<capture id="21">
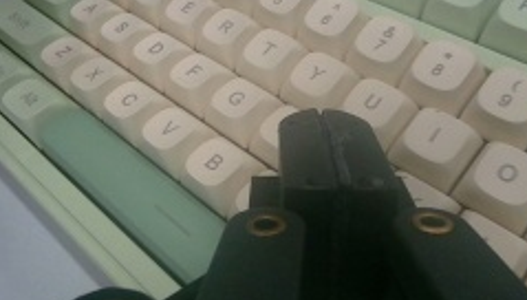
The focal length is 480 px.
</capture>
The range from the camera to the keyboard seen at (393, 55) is 129 mm.
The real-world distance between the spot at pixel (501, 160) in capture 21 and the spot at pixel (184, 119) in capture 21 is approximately 83 mm.
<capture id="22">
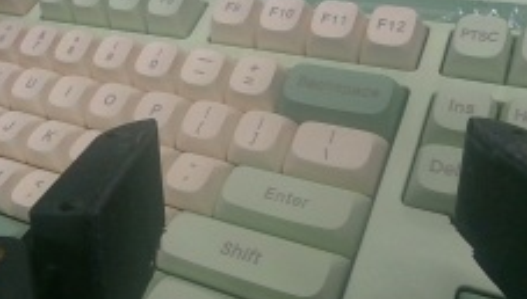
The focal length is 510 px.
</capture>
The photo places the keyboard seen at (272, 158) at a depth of 146 mm.
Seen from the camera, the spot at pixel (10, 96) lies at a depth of 188 mm.
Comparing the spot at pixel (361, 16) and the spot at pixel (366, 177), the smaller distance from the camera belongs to the spot at pixel (366, 177).
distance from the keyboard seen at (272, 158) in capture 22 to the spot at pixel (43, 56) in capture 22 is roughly 105 mm
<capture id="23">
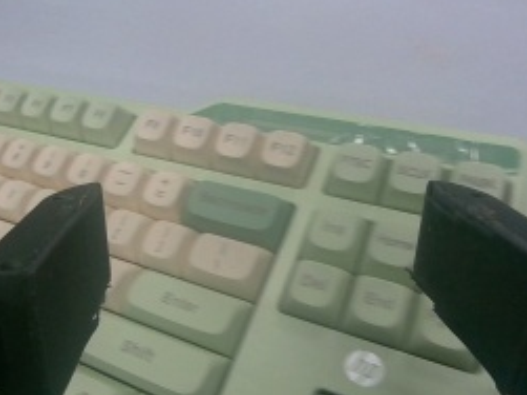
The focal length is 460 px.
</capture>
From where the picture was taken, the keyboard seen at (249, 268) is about 144 mm away.
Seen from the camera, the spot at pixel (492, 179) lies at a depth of 144 mm.
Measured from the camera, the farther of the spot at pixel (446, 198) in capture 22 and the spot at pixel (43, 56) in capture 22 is the spot at pixel (43, 56) in capture 22.
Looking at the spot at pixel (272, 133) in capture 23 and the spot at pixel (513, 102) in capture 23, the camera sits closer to the spot at pixel (272, 133) in capture 23.
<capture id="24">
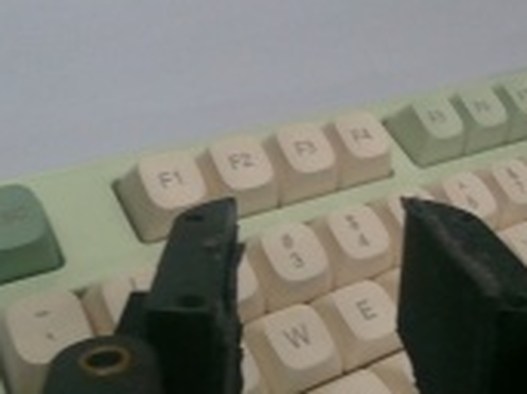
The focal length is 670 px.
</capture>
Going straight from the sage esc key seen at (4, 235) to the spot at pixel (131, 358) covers 73 mm.
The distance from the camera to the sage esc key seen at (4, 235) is 131 mm.
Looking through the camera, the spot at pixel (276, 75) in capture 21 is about 139 mm away.
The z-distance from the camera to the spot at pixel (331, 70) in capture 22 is 153 mm.
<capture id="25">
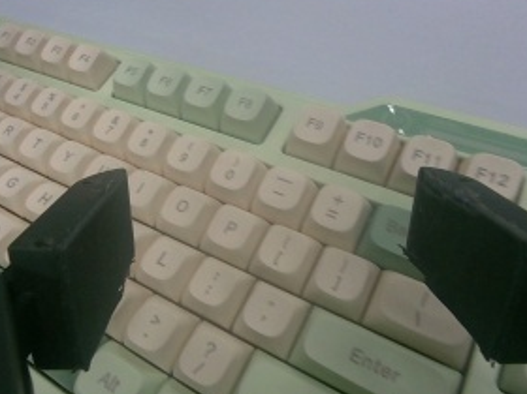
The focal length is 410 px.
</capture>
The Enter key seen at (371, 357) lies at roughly 107 mm from the camera.
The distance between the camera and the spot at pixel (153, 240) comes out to 133 mm.
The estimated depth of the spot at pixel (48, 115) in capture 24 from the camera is 217 mm.
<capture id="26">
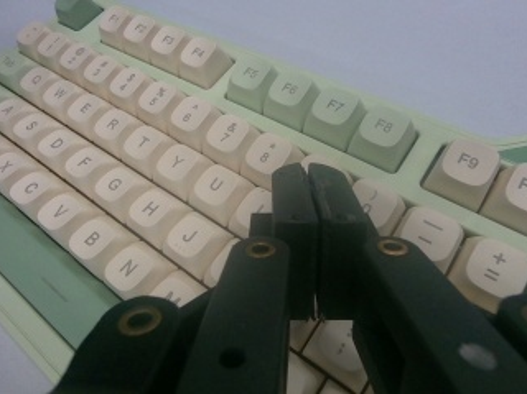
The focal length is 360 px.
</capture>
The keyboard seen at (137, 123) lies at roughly 143 mm from the camera.
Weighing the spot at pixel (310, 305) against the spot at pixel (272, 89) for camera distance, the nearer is the spot at pixel (310, 305).
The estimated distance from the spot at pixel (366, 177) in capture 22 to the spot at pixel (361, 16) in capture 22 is 57 mm.
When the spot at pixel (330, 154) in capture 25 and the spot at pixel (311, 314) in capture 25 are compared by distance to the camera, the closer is the spot at pixel (311, 314) in capture 25.
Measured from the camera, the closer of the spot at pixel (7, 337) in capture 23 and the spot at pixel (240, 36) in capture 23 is the spot at pixel (7, 337) in capture 23.
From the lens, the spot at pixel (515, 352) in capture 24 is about 72 mm away.
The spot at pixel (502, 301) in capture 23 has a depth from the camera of 78 mm.
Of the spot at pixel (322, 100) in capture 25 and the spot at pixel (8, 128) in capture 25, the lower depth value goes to the spot at pixel (8, 128) in capture 25.
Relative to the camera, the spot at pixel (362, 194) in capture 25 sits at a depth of 135 mm.
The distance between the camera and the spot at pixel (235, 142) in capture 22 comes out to 150 mm.
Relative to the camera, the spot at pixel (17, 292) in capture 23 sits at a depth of 66 mm.
